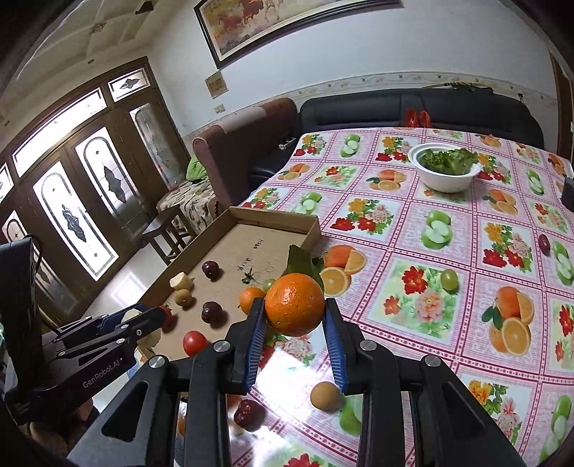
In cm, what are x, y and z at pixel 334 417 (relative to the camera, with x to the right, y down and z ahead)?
(3.8, 15.3, 15.4)

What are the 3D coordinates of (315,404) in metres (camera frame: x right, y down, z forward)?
(0.020, 0.137, 0.157)

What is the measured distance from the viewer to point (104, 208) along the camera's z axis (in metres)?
2.078

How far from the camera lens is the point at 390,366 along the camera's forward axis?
66 millimetres

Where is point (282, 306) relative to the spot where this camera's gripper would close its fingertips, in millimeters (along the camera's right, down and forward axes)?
(-6, -8, -24)

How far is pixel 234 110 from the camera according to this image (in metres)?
2.108

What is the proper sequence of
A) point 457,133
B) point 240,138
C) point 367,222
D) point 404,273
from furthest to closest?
1. point 240,138
2. point 457,133
3. point 367,222
4. point 404,273

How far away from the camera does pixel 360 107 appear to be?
1.249 meters

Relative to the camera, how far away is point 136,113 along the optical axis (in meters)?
2.087

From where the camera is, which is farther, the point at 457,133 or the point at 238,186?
the point at 238,186

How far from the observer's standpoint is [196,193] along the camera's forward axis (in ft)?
6.531

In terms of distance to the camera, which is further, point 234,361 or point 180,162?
point 180,162

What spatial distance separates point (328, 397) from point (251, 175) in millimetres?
1501

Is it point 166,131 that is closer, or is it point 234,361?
point 234,361

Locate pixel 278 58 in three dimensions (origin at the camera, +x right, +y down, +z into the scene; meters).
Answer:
(-0.126, -1.680, 1.430)

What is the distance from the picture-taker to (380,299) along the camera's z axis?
0.772ft

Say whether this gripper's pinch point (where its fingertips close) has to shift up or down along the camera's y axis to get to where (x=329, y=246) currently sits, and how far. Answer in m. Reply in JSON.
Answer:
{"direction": "up", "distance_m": 0.037}

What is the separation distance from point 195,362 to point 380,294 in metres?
0.220

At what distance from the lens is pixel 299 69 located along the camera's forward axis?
1.439 metres

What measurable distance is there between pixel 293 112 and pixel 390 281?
191.1 cm

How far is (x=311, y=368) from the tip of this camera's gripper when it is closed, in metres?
0.112

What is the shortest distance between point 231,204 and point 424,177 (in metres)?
1.365

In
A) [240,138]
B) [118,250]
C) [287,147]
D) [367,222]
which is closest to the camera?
[367,222]

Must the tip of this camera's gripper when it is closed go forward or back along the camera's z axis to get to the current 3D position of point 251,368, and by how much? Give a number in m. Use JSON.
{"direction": "back", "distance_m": 0.053}

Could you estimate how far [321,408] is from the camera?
0.155 metres

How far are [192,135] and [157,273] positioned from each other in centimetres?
207.0

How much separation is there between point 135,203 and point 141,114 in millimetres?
1325
